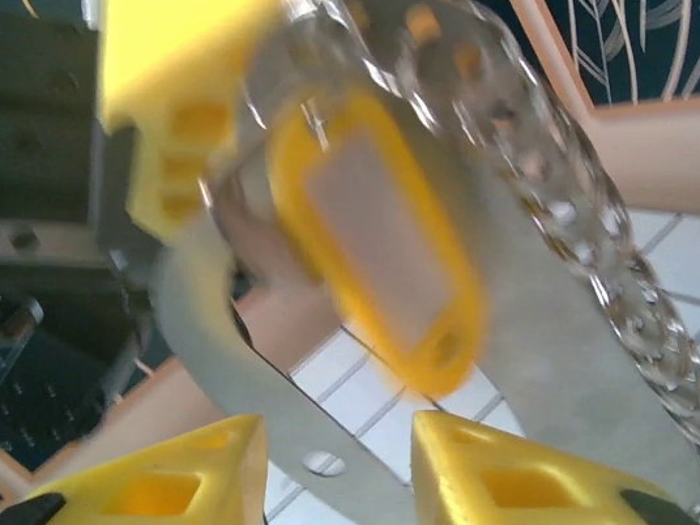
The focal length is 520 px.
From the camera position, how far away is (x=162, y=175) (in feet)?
0.290

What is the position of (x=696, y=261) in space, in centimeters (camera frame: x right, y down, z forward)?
(30.1, -0.1, 45.7)

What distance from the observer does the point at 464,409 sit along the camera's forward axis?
0.480 m

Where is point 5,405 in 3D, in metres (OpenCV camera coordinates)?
(-0.146, 0.061, 0.212)

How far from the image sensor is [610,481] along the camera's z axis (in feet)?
0.220

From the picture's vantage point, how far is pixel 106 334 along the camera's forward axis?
214 mm

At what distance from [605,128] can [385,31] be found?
1.829 ft

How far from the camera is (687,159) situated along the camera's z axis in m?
0.496

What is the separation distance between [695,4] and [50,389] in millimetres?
497

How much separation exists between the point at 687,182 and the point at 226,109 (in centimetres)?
55.8

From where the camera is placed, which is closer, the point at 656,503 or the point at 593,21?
the point at 656,503

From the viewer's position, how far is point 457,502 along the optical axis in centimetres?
6.4

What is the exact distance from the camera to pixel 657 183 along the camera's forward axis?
543 millimetres

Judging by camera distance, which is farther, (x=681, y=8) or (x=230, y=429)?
(x=681, y=8)

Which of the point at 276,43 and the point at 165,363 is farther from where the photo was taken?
the point at 165,363

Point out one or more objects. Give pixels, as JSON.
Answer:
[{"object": "coiled silver wire keyring", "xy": [589, 259]}, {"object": "flat grey metal strip", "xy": [235, 375]}, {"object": "smooth yellow plastic tag", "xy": [379, 244]}]

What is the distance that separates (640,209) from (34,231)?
582 mm

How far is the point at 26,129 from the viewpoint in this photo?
0.399 feet
